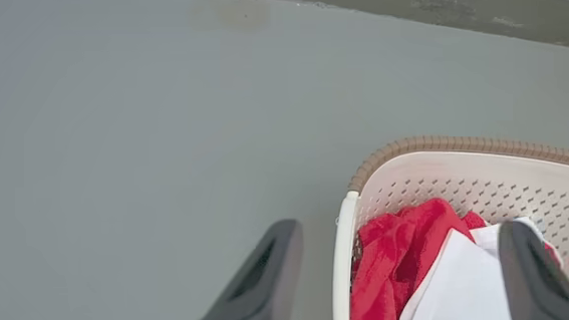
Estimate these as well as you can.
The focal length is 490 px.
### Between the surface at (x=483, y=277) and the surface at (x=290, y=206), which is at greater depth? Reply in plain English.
Between the surface at (x=290, y=206) and the surface at (x=483, y=277), the one that lies farther from the camera is the surface at (x=290, y=206).

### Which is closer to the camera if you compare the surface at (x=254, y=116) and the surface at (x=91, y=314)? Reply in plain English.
Out of the surface at (x=254, y=116) and the surface at (x=91, y=314), closest to the camera is the surface at (x=91, y=314).

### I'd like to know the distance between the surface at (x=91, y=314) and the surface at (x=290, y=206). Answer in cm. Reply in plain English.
The segment joining the surface at (x=91, y=314) and the surface at (x=290, y=206) has a length of 19.3 cm.

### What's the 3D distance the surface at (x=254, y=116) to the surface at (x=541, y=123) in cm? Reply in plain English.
The direct distance between the surface at (x=254, y=116) and the surface at (x=541, y=123) works out to 33.8 cm.

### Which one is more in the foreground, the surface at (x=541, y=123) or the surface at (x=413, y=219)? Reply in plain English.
Between the surface at (x=541, y=123) and the surface at (x=413, y=219), the one more in the foreground is the surface at (x=413, y=219).

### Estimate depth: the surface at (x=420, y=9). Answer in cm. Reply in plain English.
The surface at (x=420, y=9) is at a depth of 62.1 cm.

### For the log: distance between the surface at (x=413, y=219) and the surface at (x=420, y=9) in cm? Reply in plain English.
The surface at (x=420, y=9) lies at a distance from the surface at (x=413, y=219) of about 33.3 cm.

